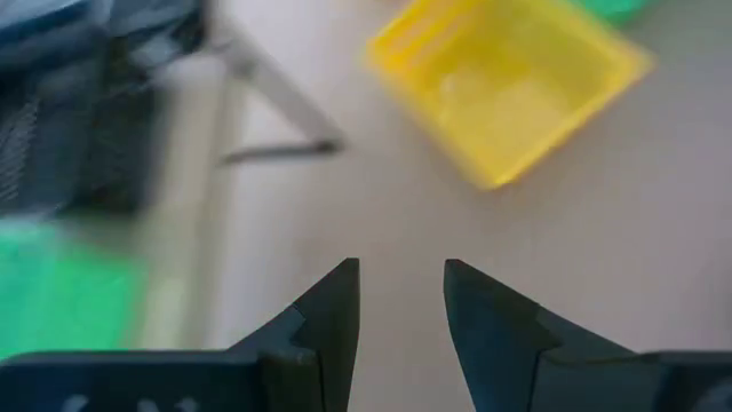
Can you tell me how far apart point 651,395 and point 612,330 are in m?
0.245

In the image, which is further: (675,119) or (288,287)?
(288,287)

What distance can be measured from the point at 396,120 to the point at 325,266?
5.52 inches

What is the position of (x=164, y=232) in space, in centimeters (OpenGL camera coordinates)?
(-11.1, -1.3, -19.9)

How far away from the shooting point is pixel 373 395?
28.4 cm

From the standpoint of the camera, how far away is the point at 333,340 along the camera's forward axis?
65 mm

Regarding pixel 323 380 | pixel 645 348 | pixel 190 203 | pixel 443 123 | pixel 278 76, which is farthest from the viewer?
pixel 278 76

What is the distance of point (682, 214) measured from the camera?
0.776ft

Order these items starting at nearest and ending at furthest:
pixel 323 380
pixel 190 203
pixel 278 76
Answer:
pixel 323 380 → pixel 190 203 → pixel 278 76

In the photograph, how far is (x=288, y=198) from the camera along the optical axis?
1.139ft

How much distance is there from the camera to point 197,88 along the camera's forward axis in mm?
209

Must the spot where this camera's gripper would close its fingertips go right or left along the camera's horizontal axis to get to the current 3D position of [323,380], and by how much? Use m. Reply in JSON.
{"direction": "left", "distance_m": 0.018}

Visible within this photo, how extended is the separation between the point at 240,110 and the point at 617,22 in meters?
0.341

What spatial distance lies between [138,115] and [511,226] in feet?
0.819

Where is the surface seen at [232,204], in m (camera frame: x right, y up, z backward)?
(-0.136, 0.005, -0.369)

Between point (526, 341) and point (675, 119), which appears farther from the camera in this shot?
point (675, 119)

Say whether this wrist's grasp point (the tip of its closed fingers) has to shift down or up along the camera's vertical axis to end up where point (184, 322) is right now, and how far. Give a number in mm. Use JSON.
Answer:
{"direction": "down", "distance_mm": 38}

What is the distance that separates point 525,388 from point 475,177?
24.1 centimetres

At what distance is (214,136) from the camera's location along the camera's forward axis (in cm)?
20.2

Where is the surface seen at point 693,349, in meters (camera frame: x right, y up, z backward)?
(0.195, -0.085, -0.221)

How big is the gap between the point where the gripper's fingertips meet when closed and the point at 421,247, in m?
0.187

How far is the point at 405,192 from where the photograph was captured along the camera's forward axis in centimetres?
30.7

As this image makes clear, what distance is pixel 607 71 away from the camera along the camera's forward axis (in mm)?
234

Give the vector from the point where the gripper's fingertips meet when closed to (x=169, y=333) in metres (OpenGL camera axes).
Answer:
(-0.112, -0.045, -0.078)

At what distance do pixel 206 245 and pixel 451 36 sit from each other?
0.855ft

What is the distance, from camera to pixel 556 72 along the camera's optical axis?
0.280m
